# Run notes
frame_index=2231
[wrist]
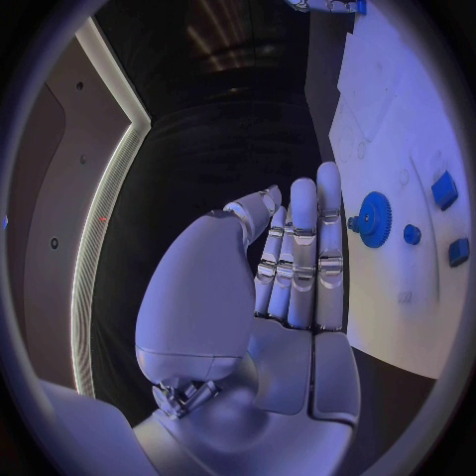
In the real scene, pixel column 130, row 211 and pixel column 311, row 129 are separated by 1684 mm, point to point.
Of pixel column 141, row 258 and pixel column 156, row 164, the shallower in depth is pixel column 141, row 258.
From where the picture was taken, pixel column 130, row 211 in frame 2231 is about 1009 mm away.
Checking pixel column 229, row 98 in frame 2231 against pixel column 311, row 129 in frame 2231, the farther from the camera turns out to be pixel column 229, row 98 in frame 2231.
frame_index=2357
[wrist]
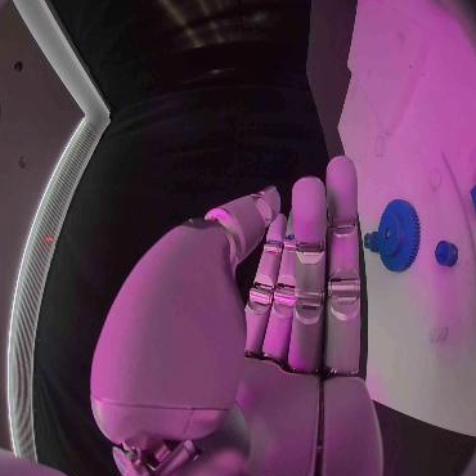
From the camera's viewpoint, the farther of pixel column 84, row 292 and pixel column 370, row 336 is pixel column 84, row 292.
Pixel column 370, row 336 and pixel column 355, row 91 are 312 mm apart.
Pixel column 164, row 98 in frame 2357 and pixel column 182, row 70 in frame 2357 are 266 mm apart.
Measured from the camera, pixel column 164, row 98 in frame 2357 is 1313 mm away.
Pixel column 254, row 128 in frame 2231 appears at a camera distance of 941 mm.
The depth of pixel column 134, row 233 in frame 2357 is 860 mm.
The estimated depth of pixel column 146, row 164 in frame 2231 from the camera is 1143 mm.
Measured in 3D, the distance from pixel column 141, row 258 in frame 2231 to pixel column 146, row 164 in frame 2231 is 845 mm.
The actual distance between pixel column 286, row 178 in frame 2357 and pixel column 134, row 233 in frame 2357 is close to 838 mm.
